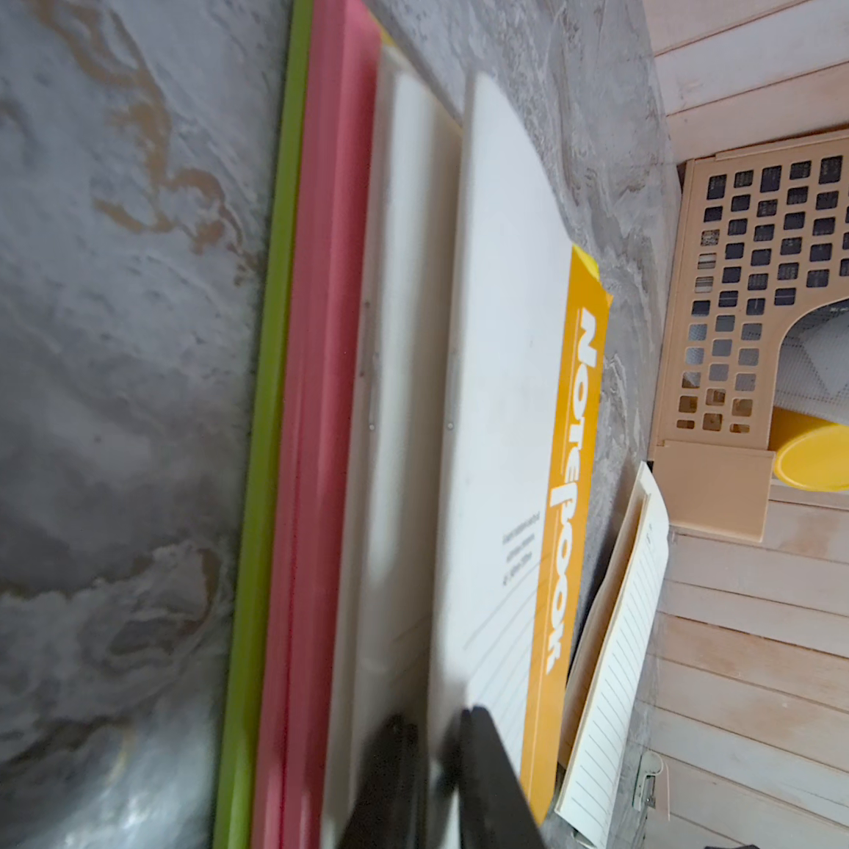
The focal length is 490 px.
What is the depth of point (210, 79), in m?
0.080
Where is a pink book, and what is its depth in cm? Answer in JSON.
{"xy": [338, 123], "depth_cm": 8.2}
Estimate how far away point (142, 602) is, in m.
0.080
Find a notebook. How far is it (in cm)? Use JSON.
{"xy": [612, 650], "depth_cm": 31.4}
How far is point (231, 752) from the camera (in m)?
0.092
